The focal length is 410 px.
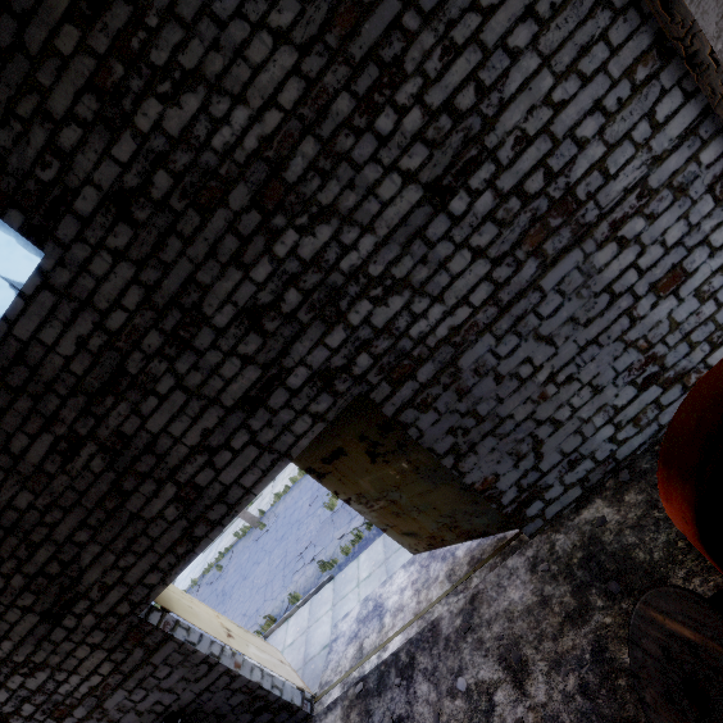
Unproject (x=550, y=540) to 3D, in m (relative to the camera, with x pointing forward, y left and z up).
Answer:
(6.35, -3.03, -2.88)

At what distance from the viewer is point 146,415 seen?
5884 mm

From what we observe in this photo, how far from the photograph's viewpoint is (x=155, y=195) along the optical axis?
5.11 m

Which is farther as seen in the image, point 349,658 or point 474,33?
point 349,658

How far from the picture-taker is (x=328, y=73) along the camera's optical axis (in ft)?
15.7

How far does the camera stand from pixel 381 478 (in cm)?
739

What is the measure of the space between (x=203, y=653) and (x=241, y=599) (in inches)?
374

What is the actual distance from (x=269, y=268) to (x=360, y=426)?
2864 millimetres

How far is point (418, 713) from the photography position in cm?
598

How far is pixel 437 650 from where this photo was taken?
256 inches

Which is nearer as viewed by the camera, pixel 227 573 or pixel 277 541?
pixel 277 541

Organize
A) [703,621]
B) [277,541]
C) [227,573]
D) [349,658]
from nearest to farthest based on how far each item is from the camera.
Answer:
[703,621] < [349,658] < [277,541] < [227,573]

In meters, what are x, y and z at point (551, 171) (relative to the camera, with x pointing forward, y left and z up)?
(5.11, -2.35, 2.33)

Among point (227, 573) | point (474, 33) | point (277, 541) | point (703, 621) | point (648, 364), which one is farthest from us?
point (227, 573)

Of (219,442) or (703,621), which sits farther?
(219,442)

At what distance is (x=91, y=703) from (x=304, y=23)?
11232 mm

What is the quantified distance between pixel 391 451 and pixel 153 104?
563cm

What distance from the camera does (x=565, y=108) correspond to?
16.2 ft

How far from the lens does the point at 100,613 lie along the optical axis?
684 cm

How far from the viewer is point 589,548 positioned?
578cm

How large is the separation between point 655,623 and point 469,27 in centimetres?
635

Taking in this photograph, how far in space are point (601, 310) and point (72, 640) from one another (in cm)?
1005

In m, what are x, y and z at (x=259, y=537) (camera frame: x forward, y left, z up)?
(18.81, 4.71, -8.23)
